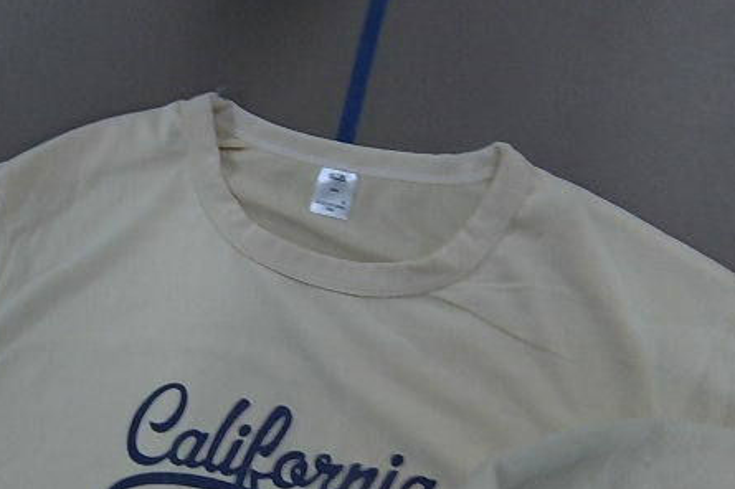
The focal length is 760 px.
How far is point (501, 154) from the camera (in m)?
0.394
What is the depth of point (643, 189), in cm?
37.8
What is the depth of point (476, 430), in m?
0.375
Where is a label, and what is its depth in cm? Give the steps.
Location: (334, 185)
Edges: (328, 215), (340, 170)
Span in the image = sqrt((340 - 328)**2 + (215 - 170)**2) = 47 px
Physical span ~ 2.5 cm
Depth = focal length * physical span / span in the image = 760 * 2.5 / 47 = 40.4 cm
